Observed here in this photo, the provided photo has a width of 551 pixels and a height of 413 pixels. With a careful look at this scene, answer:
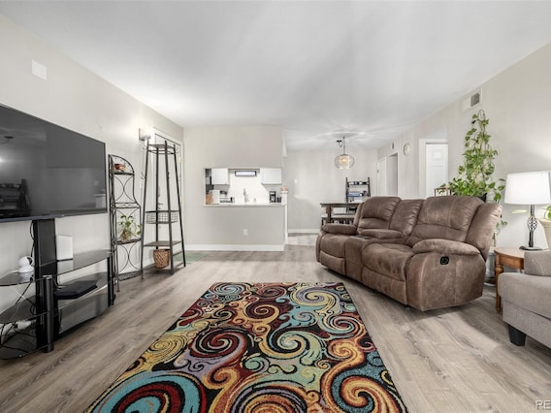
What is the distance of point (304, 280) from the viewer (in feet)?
10.4

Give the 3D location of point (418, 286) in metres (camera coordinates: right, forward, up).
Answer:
(1.20, 2.09, -0.67)

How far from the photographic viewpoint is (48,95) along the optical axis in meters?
2.45

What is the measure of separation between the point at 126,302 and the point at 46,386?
3.90 ft

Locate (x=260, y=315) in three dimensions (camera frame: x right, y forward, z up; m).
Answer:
(-0.12, 2.25, -0.95)

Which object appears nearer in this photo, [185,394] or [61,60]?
[185,394]

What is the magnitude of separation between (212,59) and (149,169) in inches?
85.9

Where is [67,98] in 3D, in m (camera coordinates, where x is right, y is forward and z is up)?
(-2.04, 2.65, 1.07)

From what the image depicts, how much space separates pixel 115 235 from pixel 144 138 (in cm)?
150

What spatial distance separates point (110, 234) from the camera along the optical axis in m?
3.19

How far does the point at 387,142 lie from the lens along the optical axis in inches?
258

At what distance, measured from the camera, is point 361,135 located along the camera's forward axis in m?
5.81

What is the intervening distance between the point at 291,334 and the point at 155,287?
193 cm

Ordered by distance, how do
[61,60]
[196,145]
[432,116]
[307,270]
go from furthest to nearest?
[196,145]
[432,116]
[307,270]
[61,60]

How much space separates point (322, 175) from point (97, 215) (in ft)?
19.5

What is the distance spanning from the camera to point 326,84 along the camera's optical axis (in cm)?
322

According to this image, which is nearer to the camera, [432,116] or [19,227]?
[19,227]

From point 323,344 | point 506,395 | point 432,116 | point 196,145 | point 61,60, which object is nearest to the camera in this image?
point 506,395

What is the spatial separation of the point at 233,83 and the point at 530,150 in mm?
3392

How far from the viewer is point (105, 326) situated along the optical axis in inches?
85.5

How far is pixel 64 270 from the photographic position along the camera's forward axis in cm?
195

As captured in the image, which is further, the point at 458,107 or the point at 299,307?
the point at 458,107

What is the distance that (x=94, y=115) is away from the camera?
2991 mm
